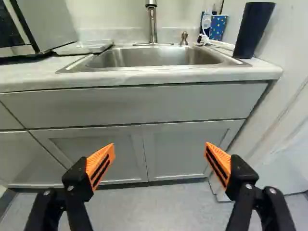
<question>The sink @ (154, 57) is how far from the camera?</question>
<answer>72.5 centimetres</answer>
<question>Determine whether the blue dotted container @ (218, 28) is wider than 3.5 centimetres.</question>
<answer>yep</answer>
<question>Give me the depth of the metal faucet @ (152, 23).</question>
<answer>65.2 centimetres</answer>
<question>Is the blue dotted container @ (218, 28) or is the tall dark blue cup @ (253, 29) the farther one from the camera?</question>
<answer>the blue dotted container</answer>
